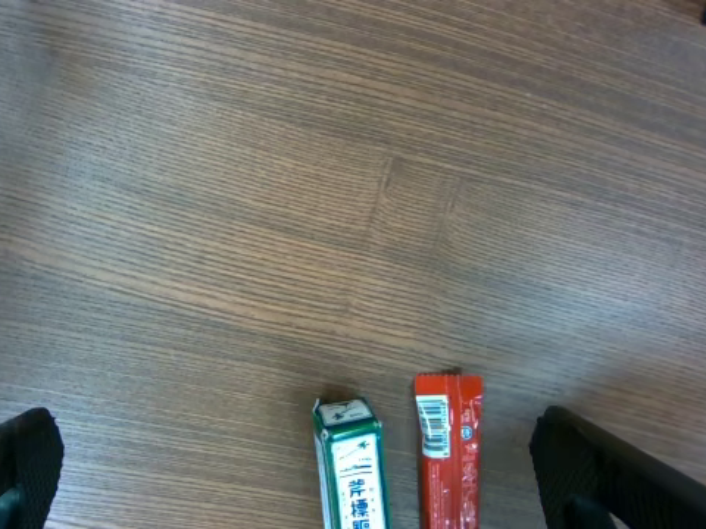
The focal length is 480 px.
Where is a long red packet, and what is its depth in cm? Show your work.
Pixel: (447, 391)
Opposite edges: (422, 451), (478, 451)
Apparent span = 478 - 422 = 56 px
Actual span ≈ 3.0 cm
Depth = focal length · actual span / apparent span = 480 · 3.0 / 56 = 25.7 cm
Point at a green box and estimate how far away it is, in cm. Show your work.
Pixel: (349, 431)
Opposite edges: (319, 468), (383, 461)
Apparent span = √((383 - 319)² + (468 - 461)²) = 64 px
Actual span ≈ 3.1 cm
Depth = focal length · actual span / apparent span = 480 · 3.1 / 64 = 23.2 cm
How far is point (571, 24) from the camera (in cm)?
23.9
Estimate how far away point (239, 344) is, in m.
0.24
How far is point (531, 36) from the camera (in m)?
0.24
